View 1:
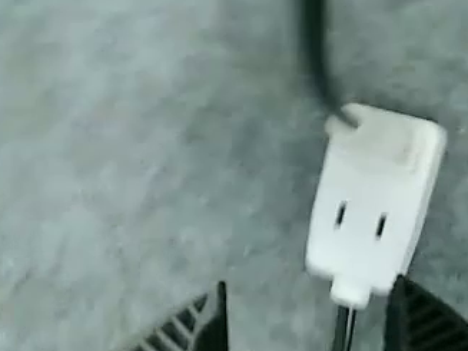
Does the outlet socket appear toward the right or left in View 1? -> right
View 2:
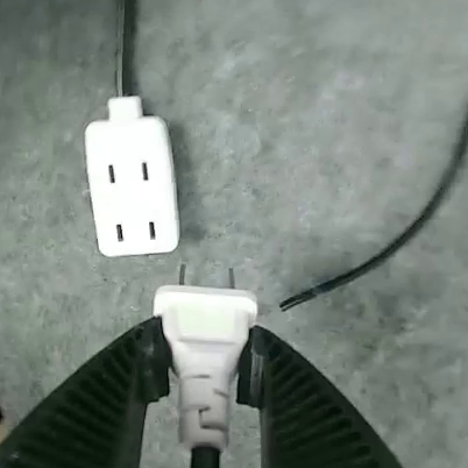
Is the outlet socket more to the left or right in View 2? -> left
